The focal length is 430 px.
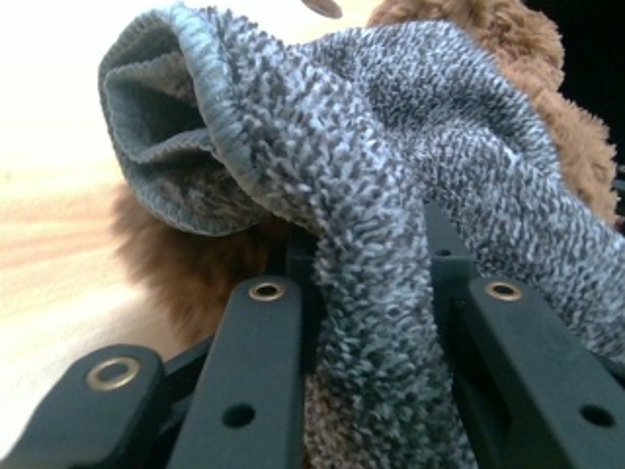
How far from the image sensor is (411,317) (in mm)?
78

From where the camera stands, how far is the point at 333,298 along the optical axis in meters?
0.082

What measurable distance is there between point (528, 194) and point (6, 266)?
7.56 inches

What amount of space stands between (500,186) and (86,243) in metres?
0.171

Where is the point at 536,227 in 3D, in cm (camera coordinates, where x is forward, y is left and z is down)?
(11.3, -6.1, -0.2)

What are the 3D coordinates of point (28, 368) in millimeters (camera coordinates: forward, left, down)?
(156, 102, 48)

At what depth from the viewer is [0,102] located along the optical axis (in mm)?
218

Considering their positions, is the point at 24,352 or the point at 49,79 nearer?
the point at 24,352

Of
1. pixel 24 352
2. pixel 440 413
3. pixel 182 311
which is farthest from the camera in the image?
pixel 182 311

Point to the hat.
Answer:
(360, 118)

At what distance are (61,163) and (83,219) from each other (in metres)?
0.035

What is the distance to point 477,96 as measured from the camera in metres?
0.126

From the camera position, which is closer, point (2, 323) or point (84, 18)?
point (2, 323)

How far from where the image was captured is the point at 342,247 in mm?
81

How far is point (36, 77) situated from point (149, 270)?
0.134 metres

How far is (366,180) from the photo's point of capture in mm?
81

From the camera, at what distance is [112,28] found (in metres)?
0.285

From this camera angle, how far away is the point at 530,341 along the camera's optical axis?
6.2cm
